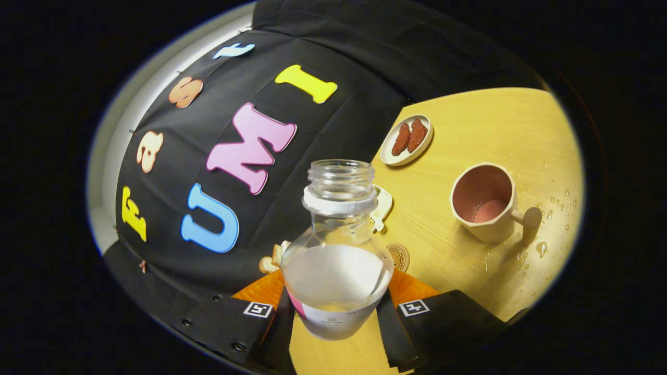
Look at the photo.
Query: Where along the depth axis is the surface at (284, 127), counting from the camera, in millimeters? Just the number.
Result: 618
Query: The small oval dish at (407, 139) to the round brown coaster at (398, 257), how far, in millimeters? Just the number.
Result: 379
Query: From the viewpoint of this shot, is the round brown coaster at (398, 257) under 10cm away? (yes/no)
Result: no
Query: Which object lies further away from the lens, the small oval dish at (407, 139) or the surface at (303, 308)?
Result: small oval dish at (407, 139)
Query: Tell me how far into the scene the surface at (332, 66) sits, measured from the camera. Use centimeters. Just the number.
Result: 63.0
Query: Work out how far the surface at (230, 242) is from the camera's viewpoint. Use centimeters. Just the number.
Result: 61.0
